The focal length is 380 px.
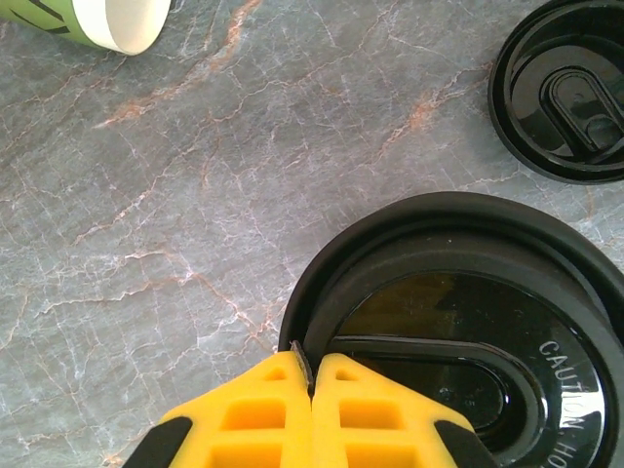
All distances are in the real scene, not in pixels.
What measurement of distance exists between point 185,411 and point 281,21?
20.7 cm

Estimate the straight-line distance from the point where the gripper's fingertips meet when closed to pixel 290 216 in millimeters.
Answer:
129

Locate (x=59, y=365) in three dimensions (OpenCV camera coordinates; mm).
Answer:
(-151, 80, 233)

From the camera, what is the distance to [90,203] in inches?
8.92

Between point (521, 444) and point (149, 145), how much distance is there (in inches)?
8.59

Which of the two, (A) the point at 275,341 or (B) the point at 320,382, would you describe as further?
(A) the point at 275,341

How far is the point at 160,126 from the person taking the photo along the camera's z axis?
22.0cm

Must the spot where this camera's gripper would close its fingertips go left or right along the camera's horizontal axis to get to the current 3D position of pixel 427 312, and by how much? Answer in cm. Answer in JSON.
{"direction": "right", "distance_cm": 2.8}

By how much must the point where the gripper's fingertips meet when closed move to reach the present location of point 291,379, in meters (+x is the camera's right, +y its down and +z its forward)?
(-0.004, -0.005, -0.016)

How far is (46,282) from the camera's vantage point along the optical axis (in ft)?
0.760

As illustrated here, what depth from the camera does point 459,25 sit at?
0.200 metres

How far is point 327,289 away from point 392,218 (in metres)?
0.024

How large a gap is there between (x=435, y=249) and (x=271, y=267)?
5.53 inches

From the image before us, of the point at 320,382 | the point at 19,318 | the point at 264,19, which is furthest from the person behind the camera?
the point at 19,318

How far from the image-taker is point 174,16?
0.710 ft

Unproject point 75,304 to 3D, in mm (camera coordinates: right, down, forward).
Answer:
(-140, 42, 230)

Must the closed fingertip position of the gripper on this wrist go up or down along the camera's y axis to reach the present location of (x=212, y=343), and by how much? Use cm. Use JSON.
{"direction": "down", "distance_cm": 2.8}

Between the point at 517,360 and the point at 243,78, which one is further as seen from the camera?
the point at 243,78

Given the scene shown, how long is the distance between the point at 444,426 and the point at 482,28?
20.7cm

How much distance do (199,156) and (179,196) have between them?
0.084 feet

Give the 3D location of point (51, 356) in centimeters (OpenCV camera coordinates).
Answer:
(-15.7, 7.5, 23.3)

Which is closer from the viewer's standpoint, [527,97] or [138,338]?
[527,97]

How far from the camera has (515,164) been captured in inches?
7.85

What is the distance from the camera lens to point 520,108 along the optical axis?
0.195 metres

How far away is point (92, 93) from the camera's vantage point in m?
0.224

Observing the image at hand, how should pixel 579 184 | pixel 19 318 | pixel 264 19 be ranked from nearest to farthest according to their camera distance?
pixel 579 184, pixel 264 19, pixel 19 318

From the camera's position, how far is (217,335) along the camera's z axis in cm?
22.1
